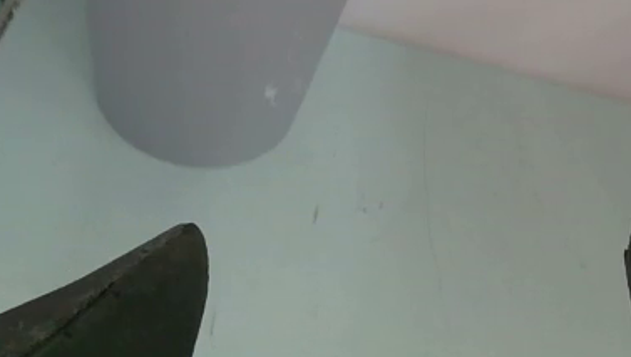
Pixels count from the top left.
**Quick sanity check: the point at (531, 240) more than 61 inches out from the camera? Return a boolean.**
false

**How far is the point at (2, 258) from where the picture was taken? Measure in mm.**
600 millimetres

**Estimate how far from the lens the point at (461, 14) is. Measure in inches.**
32.0 inches

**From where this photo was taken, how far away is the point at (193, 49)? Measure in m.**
0.550 metres

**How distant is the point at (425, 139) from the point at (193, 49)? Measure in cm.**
31.0 centimetres

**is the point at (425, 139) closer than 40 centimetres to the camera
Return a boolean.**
false

